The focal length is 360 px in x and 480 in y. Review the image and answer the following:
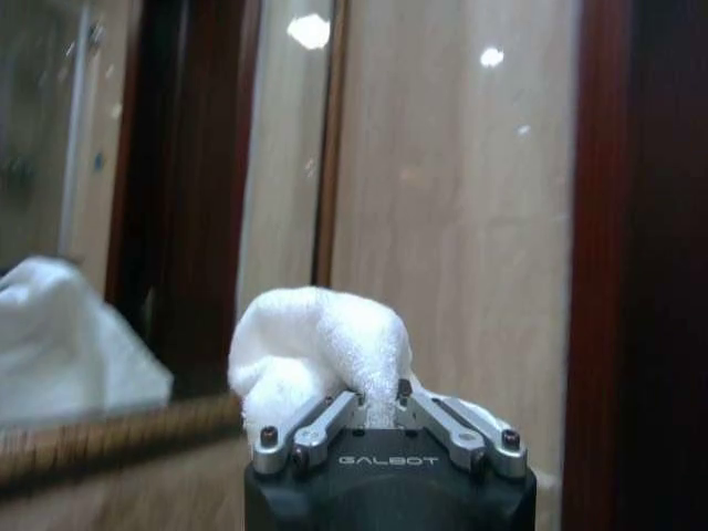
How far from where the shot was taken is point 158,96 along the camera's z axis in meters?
1.314

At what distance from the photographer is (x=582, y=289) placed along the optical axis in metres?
0.479

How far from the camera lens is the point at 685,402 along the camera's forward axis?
1.626 feet

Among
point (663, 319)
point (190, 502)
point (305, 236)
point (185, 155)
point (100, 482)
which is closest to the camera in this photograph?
point (100, 482)

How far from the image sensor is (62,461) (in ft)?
1.060

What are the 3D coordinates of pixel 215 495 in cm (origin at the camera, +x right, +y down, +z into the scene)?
(-17.6, 21.1, 44.4)

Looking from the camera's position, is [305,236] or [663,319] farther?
[305,236]

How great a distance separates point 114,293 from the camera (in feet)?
4.105

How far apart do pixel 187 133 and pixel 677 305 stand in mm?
1337

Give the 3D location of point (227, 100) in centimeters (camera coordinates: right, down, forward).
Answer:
(-39.6, -38.4, 109.9)

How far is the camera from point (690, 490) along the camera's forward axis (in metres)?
0.490

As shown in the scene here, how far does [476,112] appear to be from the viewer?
60.7 cm

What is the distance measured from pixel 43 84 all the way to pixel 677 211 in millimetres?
2077

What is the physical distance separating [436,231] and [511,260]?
13.1 cm

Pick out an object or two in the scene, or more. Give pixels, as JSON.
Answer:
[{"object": "towel", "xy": [315, 344]}]

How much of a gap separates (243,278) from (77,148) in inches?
45.94

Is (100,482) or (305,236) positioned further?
(305,236)

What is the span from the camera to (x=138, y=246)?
4.209 feet
